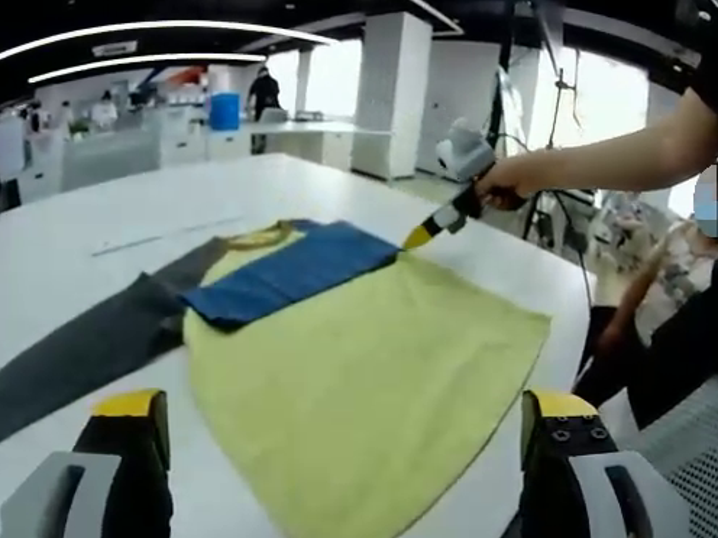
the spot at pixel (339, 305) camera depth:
339 mm.
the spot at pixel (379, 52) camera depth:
3719 mm.
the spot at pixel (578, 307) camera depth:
395 mm.
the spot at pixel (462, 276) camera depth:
433 mm.
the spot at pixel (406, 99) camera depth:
3998 mm.
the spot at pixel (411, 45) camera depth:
3586 mm.
